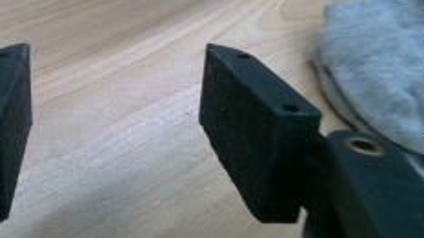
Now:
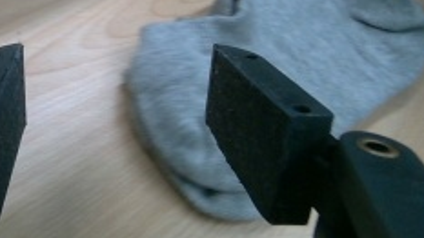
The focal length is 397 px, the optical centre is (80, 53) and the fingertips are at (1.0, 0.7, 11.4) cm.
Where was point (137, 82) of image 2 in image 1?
[332, 55]
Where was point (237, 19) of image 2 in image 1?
out of view
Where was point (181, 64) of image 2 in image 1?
[381, 36]
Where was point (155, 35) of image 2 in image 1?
[344, 11]
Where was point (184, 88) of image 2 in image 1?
[388, 58]
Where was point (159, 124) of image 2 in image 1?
[363, 93]
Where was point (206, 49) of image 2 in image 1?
[406, 24]
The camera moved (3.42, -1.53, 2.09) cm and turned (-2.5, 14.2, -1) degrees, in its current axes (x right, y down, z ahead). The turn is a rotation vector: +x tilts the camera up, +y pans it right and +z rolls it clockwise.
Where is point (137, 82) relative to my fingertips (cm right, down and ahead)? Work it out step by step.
In image 1: (332, 55)
Lens distortion: small
With the camera's turn undone = (332, 55) rotated by (2.5, -14.2, 1) degrees = (211, 41)
Parallax in x = 211 - 137 = 74 px
Pixels from centre = 211 - 80 = 131 px
Depth = (focal length * move right - pixels from centre * move ahead) / parallax = (397 * 3.42 - 131 * 2.09) / 74 = (1357.74 - 273.79) / 74 = 1083.95 / 74 = 14.6 cm
Right of the camera = (x - centre x) * depth / focal length = (137 - 80) * 14.6 / 397 = 2.1 cm
Down from the camera = (y - centre y) * depth / focal length = (82 - 53) * 14.6 / 397 = 1.1 cm
Offset = (right, down, depth) - fingertips = (2.1, 1.1, 14.6) - (1.0, 0.7, 11.4) = (1.1, 0.4, 3.2) cm
If I closed now, would that point be between the fingertips? no
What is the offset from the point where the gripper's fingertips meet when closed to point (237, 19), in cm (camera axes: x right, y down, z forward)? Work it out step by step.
In image 1: out of view, so can't triangulate
Estimated depth ≈ 16.7 cm
Right of the camera = (x - centre x) * depth / focal length = (237 - 80) * 16.7 / 397 = 6.6 cm
Down from the camera = (y - centre y) * depth / focal length = (19 - 53) * 16.7 / 397 = -1.4 cm
Offset = (right, down, depth) - fingertips = (6.6, -1.4, 16.7) - (1.0, 0.7, 11.4) = (5.6, -2.1, 5.3) cm
If I closed now, would that point be between the fingertips? no
